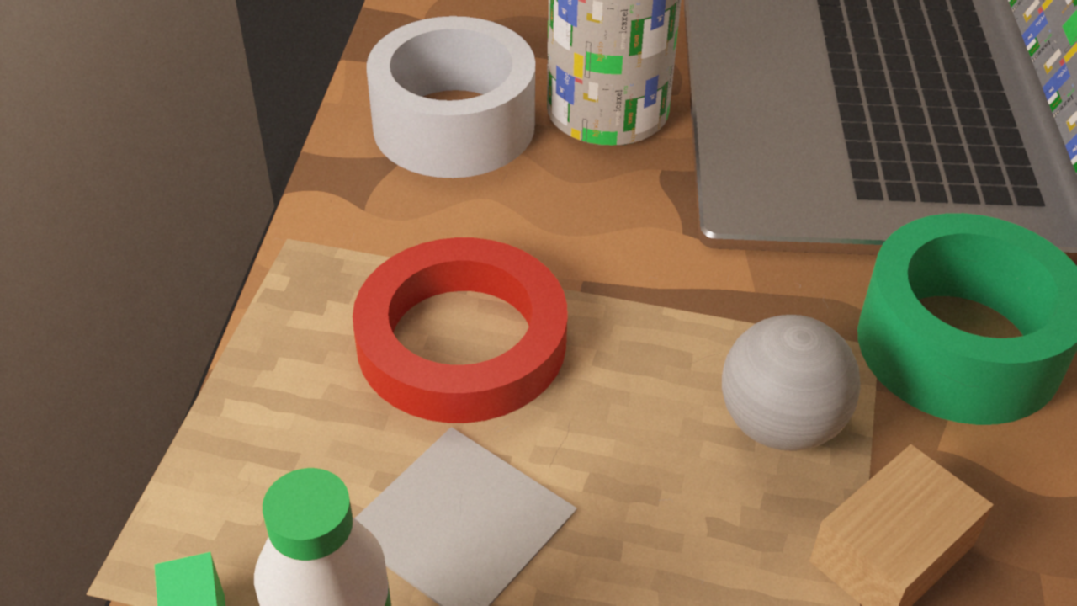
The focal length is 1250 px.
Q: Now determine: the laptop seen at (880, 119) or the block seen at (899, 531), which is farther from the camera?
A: the laptop
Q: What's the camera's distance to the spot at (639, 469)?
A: around 0.616 m
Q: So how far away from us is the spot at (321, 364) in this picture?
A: around 0.661 m
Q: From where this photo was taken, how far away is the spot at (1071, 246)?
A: around 0.715 m
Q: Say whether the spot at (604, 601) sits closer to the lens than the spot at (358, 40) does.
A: yep
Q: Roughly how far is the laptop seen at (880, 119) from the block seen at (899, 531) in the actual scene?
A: around 0.330 m
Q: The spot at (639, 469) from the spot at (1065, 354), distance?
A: around 0.217 m
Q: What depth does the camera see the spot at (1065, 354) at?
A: around 0.614 m
